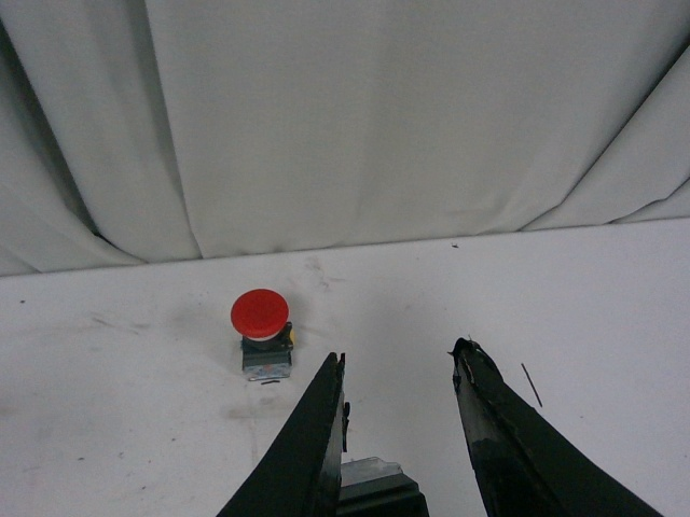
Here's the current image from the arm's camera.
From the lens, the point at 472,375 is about 9 centimeters away.
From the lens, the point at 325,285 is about 40 centimeters away.
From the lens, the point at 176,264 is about 40 centimeters away.
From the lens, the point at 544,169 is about 37 centimeters away.
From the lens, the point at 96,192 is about 30 centimeters away.
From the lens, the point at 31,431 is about 30 centimeters away.
